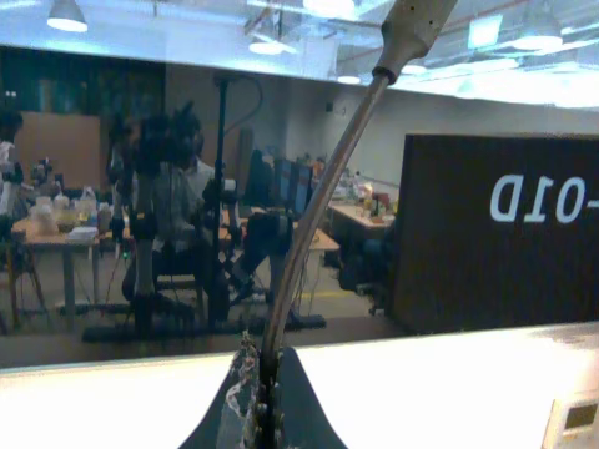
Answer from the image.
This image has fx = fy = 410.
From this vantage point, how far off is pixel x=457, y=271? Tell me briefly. Looks like 28.3in.
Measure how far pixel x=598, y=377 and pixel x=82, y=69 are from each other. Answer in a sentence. It comes to 43.1in.
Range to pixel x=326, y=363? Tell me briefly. Roughly 26.2in.
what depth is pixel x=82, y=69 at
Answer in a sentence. I'd say 19.0in.
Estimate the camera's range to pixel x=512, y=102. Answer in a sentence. The depth is 26.7in.
